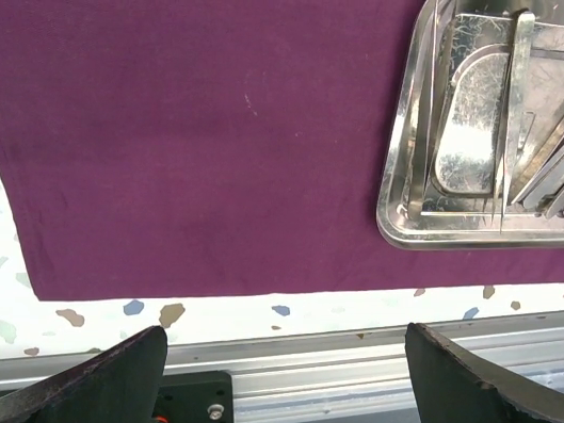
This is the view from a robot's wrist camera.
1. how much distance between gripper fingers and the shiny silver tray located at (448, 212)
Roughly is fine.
Roughly 181 millimetres.
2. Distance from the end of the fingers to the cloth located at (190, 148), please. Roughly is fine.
The fingertips are 134 millimetres from the cloth located at (190, 148).
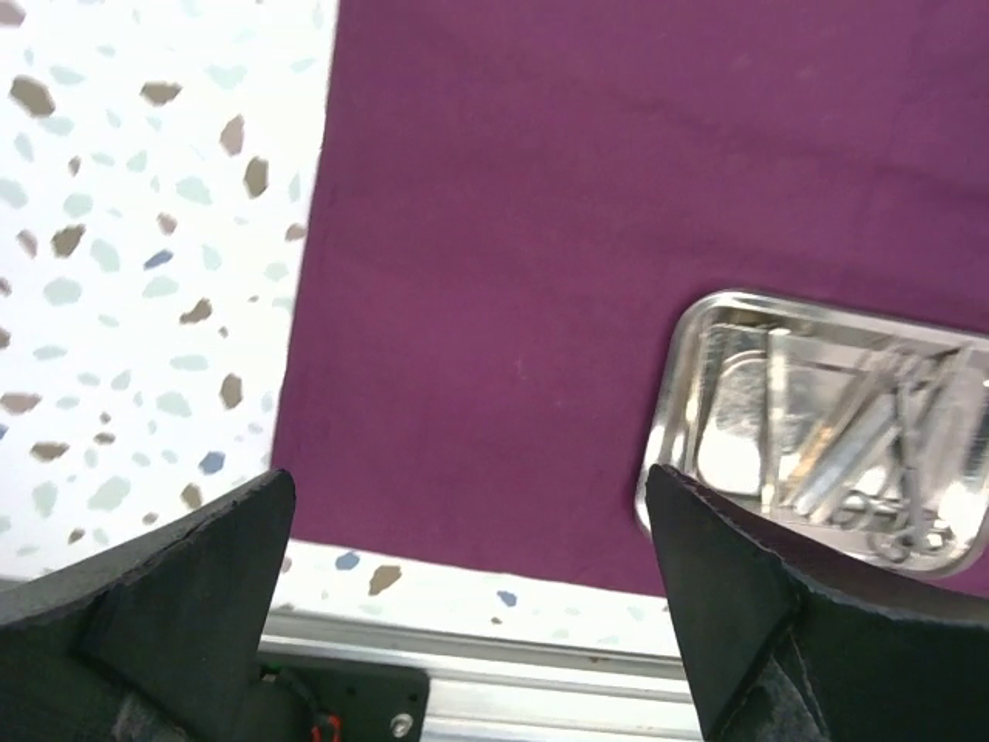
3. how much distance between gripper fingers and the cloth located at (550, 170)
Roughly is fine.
Roughly 229 millimetres.
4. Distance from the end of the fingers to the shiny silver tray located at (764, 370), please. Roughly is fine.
The fingertips are 275 millimetres from the shiny silver tray located at (764, 370).
